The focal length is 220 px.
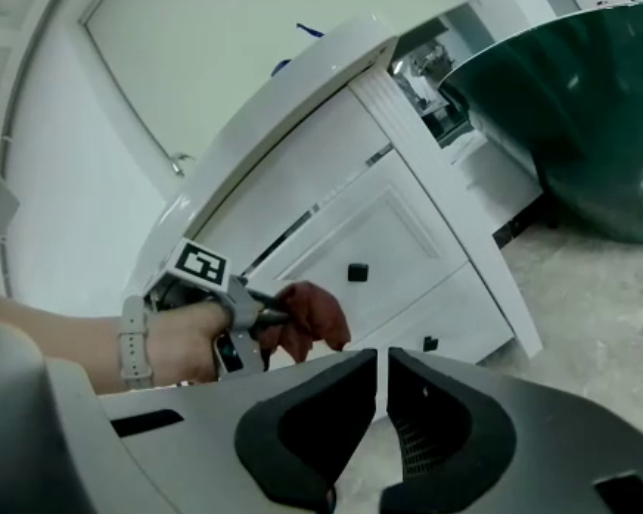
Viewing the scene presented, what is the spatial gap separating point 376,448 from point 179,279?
758 mm

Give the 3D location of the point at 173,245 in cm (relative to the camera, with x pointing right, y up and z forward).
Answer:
(-21.9, 1.4, 31.7)

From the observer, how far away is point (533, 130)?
0.261 meters

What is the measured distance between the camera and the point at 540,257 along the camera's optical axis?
57.9 centimetres

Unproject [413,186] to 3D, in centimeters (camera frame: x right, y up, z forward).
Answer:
(12.5, 10.0, 28.1)

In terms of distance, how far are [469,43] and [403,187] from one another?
4.596ft

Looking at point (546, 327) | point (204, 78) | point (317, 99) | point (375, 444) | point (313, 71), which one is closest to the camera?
point (313, 71)

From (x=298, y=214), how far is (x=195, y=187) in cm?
14.1

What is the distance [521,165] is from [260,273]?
2.125 feet

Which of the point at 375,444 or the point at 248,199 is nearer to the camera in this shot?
the point at 248,199

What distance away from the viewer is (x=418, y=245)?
0.322 meters

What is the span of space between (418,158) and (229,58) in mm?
996

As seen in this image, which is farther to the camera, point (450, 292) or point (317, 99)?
point (450, 292)

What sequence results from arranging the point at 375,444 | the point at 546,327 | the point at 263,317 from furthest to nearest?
the point at 375,444 → the point at 546,327 → the point at 263,317

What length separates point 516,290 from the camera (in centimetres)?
33.5

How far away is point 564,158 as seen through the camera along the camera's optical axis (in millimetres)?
255

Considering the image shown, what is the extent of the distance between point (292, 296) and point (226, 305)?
11.4 cm

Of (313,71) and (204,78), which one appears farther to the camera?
(204,78)

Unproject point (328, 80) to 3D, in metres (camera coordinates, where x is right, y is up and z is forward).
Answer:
(-0.003, 0.191, 0.204)

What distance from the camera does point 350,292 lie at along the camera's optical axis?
37.2cm

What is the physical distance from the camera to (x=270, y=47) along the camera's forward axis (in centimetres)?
70.8

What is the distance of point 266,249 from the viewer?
35.1 cm

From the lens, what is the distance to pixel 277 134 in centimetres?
25.9
